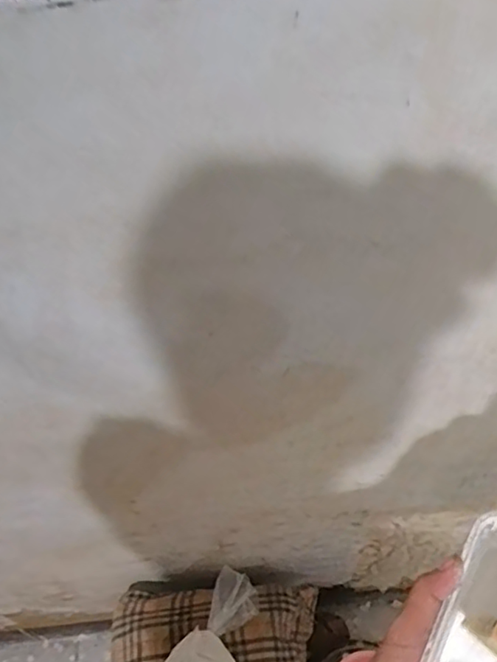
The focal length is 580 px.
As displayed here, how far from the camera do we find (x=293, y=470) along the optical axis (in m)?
0.822

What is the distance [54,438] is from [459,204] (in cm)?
52.7

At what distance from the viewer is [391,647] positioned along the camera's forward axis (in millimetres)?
349

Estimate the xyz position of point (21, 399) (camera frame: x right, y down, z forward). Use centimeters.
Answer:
(-24.4, 7.5, 64.1)

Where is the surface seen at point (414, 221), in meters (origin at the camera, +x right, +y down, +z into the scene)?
(0.144, -0.094, 0.503)

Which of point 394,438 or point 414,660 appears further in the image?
point 394,438

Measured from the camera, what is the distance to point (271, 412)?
27.88 inches

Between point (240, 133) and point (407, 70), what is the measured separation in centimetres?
12.3

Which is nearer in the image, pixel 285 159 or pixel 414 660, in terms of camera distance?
pixel 414 660

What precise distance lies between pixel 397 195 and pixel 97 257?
257 mm

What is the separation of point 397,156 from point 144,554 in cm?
81.2

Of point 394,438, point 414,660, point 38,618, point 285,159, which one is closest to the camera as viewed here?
point 414,660

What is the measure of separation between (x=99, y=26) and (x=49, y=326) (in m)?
0.267

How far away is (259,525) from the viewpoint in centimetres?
95.3

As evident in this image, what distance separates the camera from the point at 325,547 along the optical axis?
1.035 metres

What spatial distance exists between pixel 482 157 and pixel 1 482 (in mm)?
692

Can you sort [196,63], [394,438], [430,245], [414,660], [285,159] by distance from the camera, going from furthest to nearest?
[394,438], [430,245], [285,159], [196,63], [414,660]

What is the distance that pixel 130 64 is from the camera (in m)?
0.397

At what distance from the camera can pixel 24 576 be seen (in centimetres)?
106.0

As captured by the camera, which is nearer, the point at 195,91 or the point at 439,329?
the point at 195,91

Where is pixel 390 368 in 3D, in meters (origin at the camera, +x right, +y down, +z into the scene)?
(0.161, 0.043, 0.652)

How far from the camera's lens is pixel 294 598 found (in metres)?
1.013

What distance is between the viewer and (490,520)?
393mm
